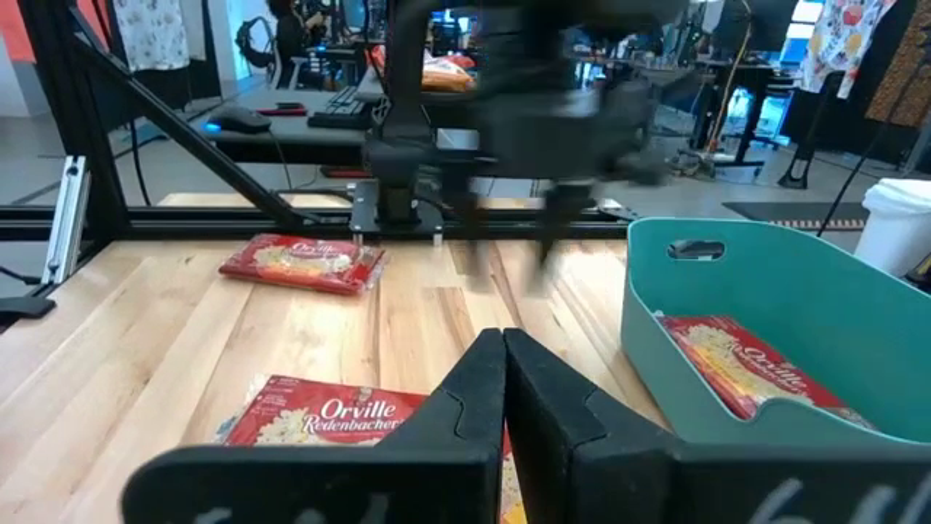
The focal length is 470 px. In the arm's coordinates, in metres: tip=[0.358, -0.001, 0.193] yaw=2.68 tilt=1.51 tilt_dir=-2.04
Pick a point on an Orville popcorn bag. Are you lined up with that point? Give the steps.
Orville popcorn bag: pixel (301, 412)
Spot straight below the gripper: below the image
Gap right in the image ≈ -0.114 m
Gap up in the image ≈ 0.177 m
Image right, in the arm's axes = (cos(yaw), sin(yaw)) = (cos(2.68), sin(2.68)) = (-0.895, 0.445)
Image up, in the arm's axes = (-sin(yaw), cos(yaw)) = (-0.445, -0.895)
Move = gap right · image right + gap up · image up = -0.114 · (-0.895, 0.445) + 0.177 · (-0.445, -0.895) = (0.023, -0.209) m
New position = tip + move = (0.358, -0.001) + (0.023, -0.209) = (0.381, -0.210) m
Distance to move = √(0.023² + (-0.209)²) = 0.210 m
Lined up (within 0.02 m)? 0.210 ≥ 0.02, so no
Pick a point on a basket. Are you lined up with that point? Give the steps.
Basket: pixel (841, 318)
Spot straight below the gripper: below the image
Gap right in the image ≈ 0.320 m
Gap up in the image ≈ 0.248 m
Image right, in the arm's axes = (cos(yaw), sin(yaw)) = (cos(2.68), sin(2.68)) = (-0.895, 0.445)
Image up, in the arm's axes = (-sin(yaw), cos(yaw)) = (-0.445, -0.895)
Move = gap right · image right + gap up · image up = 0.320 · (-0.895, 0.445) + 0.248 · (-0.445, -0.895) = (-0.397, -0.080) m
New position = tip + move = (0.358, -0.001) + (-0.397, -0.080) = (-0.039, -0.081) m
Distance to move = √((-0.397)² + (-0.080)²) = 0.405 m
Lined up (within 0.02 m)? 0.405 ≥ 0.02, so no
